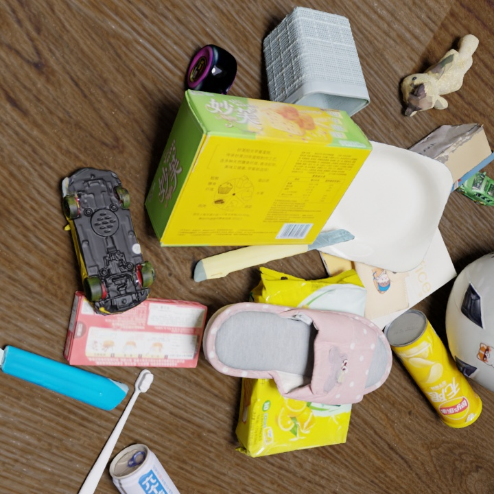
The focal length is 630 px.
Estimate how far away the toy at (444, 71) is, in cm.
89.1
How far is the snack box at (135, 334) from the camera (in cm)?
70.6
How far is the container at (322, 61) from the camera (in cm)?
72.9
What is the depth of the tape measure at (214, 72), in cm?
69.1
